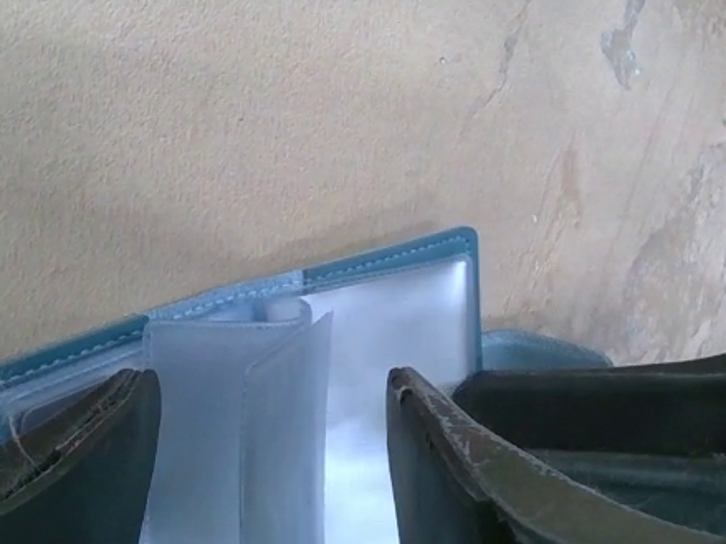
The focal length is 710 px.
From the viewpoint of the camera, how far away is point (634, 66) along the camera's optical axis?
314mm

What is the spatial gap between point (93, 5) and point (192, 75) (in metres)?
0.027

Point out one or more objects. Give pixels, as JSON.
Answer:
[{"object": "upright clear pocket leaf", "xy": [230, 523]}]

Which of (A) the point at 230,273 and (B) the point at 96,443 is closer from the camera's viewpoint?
(B) the point at 96,443

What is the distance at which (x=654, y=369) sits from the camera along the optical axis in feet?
0.680

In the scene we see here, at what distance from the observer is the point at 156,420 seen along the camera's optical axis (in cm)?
14.4

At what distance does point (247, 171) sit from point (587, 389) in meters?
0.112

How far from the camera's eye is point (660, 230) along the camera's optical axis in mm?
361

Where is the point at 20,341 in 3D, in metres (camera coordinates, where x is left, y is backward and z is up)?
(0.070, -0.139, -0.014)

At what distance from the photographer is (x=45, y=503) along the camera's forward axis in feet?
0.268

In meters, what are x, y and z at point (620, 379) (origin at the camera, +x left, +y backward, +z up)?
(-0.071, -0.204, -0.030)

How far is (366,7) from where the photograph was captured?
19.4cm

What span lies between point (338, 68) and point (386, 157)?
0.104ft

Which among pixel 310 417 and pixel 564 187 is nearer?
pixel 310 417

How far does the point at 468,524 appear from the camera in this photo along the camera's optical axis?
0.264ft

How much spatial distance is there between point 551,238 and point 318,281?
13.0cm

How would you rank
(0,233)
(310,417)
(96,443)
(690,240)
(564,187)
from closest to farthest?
(96,443), (0,233), (310,417), (564,187), (690,240)

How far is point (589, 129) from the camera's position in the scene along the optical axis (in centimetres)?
29.4
